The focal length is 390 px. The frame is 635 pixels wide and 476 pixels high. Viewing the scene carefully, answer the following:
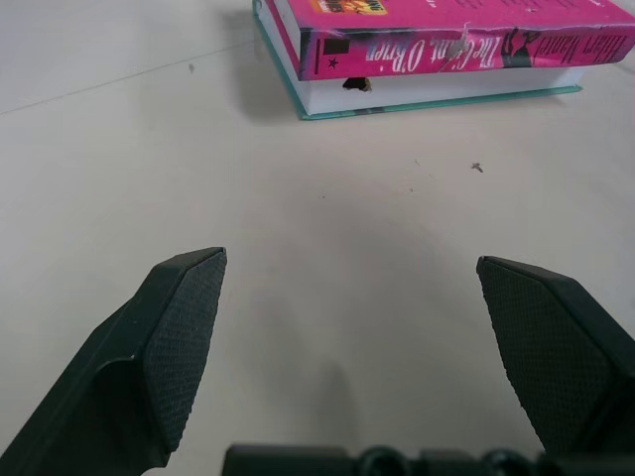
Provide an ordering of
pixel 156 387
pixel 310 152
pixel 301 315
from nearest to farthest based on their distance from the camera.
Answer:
1. pixel 156 387
2. pixel 301 315
3. pixel 310 152

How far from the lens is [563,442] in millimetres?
68

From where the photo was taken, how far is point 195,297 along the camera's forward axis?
8.1 centimetres

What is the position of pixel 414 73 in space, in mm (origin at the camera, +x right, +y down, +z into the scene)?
(59, -102, 238)

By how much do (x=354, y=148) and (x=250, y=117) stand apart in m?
0.067

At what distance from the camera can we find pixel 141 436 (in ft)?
0.210

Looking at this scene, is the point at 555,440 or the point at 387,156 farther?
the point at 387,156

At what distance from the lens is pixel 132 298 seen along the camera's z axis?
69mm

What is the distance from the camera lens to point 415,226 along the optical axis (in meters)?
0.193

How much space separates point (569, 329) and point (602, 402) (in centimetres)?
1.2

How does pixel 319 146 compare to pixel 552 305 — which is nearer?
pixel 552 305

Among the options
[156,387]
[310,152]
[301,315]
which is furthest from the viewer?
[310,152]

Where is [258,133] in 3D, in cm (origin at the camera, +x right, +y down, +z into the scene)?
(-3.5, -6.3, 23.1)

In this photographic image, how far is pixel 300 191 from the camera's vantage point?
0.203 metres

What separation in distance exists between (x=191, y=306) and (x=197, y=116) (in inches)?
7.43

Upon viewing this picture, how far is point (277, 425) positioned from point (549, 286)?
3.80 inches

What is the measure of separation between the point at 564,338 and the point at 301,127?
0.645ft

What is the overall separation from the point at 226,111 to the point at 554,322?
22.0 cm

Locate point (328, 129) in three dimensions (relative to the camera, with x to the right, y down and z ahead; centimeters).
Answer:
(0.7, -6.7, 23.8)

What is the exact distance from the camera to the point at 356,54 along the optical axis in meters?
0.217

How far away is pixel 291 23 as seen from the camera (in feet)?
0.699

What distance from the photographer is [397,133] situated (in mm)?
239

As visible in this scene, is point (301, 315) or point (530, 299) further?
point (301, 315)
